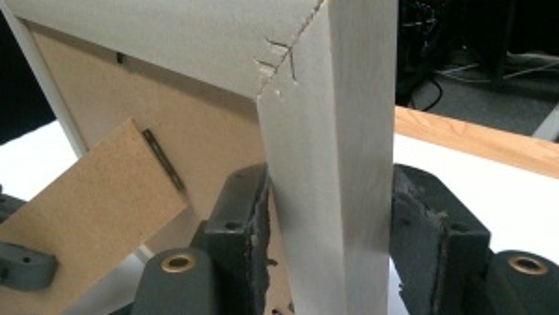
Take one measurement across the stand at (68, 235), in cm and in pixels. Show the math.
Actual size ≈ 5.2 cm
Edge pixels: (35, 195), (103, 277)
Size in pixels = √((103 − 35)² + (277 − 195)²) = 107 px
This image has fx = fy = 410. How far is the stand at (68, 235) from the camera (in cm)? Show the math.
Depth = focal length × actual size ÷ size in pixels = 410 × 5.2 ÷ 107 = 19.9 cm
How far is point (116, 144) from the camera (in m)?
0.188
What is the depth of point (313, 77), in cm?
6.9
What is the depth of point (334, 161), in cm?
7.6
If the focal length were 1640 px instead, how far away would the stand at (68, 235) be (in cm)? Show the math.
Depth = focal length × actual size ÷ size in pixels = 1640 × 5.2 ÷ 107 = 79.7 cm
